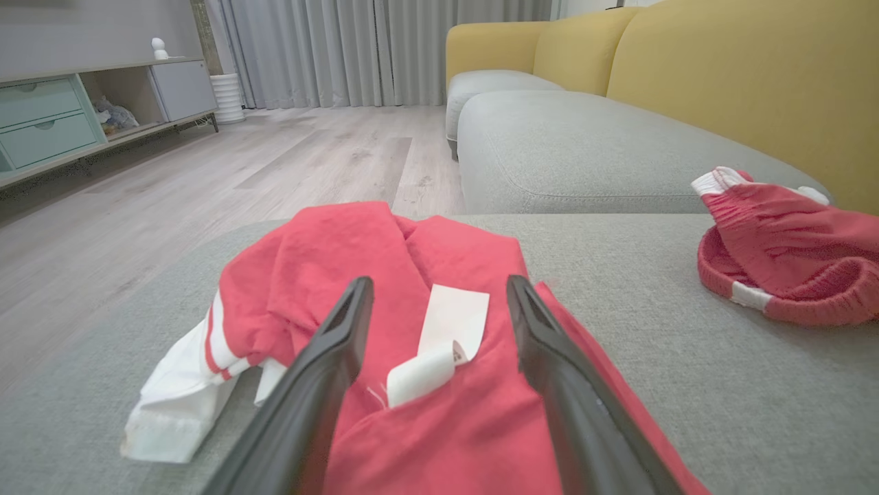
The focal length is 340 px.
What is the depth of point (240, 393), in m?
0.165
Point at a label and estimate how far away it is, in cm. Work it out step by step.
Pixel: (450, 324)
Endpoints: (415, 398), (469, 291)
Size in pixels = √((469 − 415)² + (398 − 291)²) = 120 px
Physical size ≈ 4.8 cm
Depth = focal length × physical size ÷ size in pixels = 340 × 4.8 ÷ 120 = 13.6 cm
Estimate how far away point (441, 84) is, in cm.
324.1
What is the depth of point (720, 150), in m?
0.578
